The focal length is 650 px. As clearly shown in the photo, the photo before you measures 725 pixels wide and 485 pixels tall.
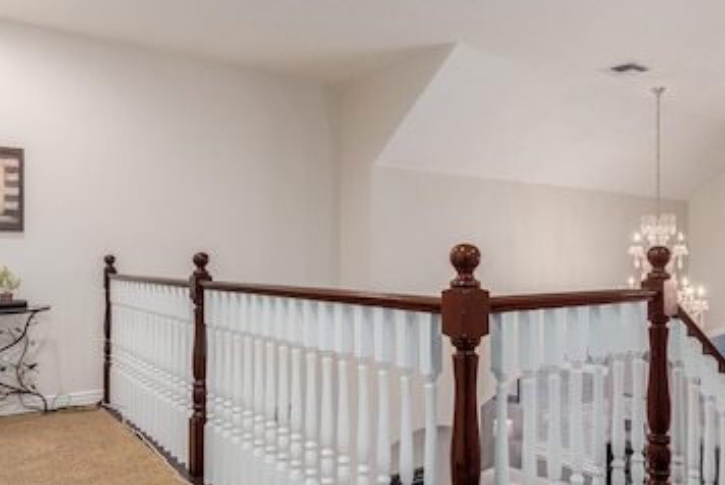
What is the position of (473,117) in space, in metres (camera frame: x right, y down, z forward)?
(0.91, -1.01, 5.21)

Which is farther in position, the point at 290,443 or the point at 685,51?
the point at 685,51

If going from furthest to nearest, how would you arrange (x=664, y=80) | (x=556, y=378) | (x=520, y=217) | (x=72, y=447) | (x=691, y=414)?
1. (x=520, y=217)
2. (x=664, y=80)
3. (x=72, y=447)
4. (x=691, y=414)
5. (x=556, y=378)

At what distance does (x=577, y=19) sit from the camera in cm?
398

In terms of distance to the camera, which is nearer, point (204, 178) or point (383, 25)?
point (383, 25)

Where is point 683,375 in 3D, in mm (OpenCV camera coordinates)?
(1187, 493, 2300)

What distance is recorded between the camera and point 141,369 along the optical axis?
12.9 feet

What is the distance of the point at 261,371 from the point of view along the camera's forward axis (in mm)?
2520

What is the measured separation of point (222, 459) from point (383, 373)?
1.29 m

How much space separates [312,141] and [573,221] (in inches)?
118

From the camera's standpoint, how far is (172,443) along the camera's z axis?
11.1 ft

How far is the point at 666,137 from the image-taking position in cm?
642

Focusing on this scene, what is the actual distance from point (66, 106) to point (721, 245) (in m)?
6.96

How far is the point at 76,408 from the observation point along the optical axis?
4.51m

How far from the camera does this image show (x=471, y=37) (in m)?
4.37

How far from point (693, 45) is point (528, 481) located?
3697mm

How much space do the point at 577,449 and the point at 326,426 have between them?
2.57ft

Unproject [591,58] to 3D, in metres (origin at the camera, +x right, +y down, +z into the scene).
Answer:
(1.68, -1.34, 4.66)

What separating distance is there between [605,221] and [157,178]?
479cm

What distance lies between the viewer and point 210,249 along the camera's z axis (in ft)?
16.9

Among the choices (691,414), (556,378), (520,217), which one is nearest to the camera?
(556,378)

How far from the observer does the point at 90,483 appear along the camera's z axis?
2985mm

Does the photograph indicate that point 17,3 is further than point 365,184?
No
